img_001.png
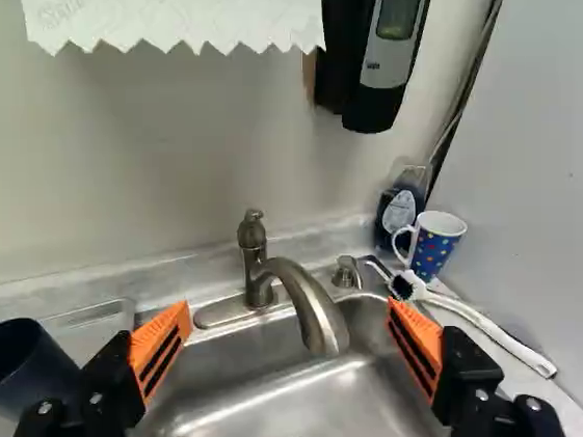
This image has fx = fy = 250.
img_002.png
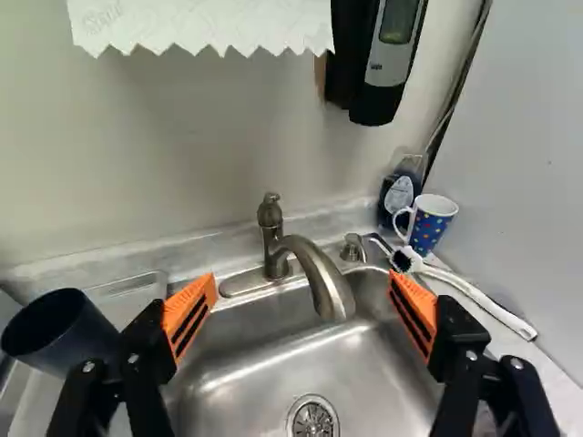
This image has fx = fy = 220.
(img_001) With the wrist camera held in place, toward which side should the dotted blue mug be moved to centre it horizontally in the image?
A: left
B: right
A
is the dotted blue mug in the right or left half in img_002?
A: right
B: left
A
